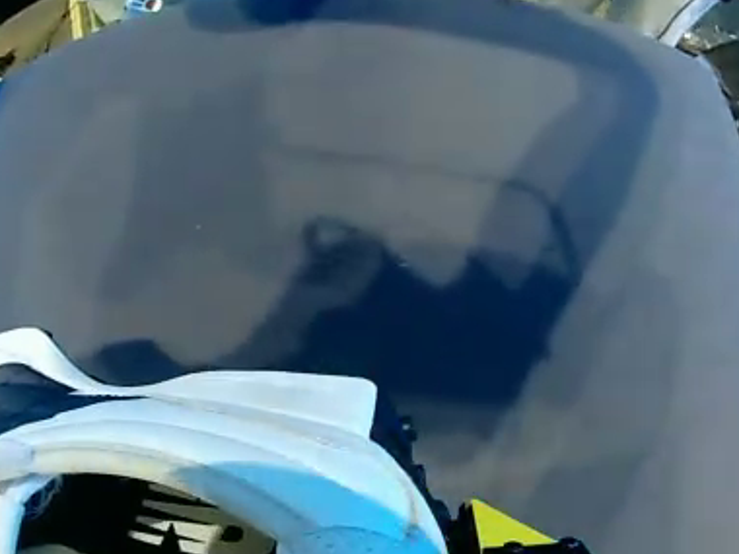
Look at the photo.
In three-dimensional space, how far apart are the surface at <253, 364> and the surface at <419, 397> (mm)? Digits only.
124
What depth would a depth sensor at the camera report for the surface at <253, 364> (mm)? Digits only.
288
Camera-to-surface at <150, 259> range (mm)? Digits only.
298
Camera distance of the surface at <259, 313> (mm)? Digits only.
295
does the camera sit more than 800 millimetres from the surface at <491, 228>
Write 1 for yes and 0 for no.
0
